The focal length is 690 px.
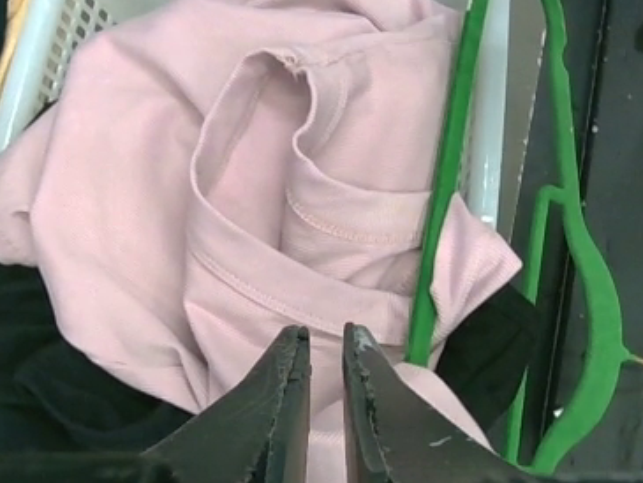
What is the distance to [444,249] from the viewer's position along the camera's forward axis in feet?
1.028

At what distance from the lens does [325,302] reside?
298 millimetres

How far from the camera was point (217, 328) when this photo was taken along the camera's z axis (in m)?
0.290

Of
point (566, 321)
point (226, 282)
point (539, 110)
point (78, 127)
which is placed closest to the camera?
point (226, 282)

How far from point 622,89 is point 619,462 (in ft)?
0.787

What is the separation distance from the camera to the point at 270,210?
0.309 metres

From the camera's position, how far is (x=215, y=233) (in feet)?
0.946

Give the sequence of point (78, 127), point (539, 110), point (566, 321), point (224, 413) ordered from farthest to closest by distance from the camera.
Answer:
1. point (539, 110)
2. point (566, 321)
3. point (78, 127)
4. point (224, 413)

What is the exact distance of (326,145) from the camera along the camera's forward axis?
31.1cm

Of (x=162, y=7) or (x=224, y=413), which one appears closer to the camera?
(x=224, y=413)

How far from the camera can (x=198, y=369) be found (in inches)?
11.74

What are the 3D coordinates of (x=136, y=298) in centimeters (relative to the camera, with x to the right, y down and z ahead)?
(-8.3, 2.6, 30.6)

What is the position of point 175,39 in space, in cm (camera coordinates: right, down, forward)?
(-7.0, -9.7, 33.1)

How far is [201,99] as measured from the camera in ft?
1.055

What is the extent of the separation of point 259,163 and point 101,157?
0.248ft

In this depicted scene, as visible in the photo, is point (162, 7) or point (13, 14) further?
point (13, 14)

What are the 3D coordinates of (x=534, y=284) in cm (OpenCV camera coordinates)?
(13.3, 2.7, 42.9)

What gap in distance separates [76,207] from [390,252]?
0.144 meters

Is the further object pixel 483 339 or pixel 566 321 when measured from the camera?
pixel 566 321

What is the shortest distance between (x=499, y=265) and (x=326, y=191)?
88mm

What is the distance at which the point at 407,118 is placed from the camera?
33.0 centimetres

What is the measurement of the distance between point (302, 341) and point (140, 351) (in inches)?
7.15
